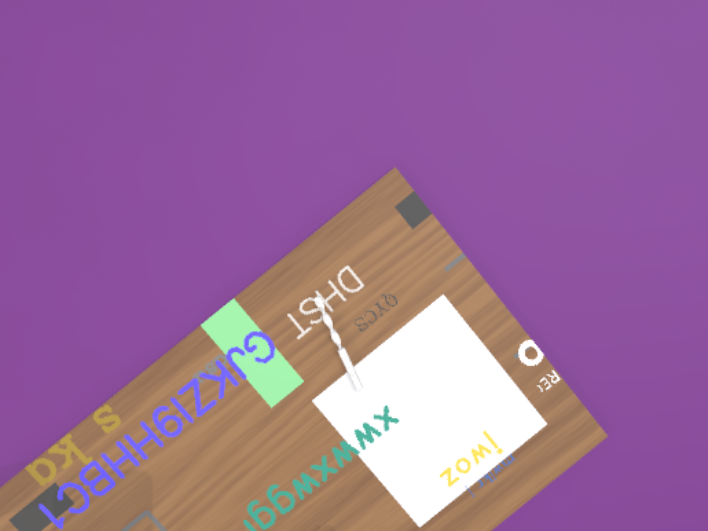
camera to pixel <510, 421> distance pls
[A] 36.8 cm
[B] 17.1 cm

A

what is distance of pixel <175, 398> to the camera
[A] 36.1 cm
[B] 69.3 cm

A

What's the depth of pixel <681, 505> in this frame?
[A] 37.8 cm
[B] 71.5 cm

A

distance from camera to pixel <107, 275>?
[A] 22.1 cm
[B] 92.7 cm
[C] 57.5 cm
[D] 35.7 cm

D

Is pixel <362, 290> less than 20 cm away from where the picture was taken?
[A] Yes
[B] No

B

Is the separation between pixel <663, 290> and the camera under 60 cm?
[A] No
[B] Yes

B

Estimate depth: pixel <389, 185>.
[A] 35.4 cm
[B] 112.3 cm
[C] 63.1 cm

A

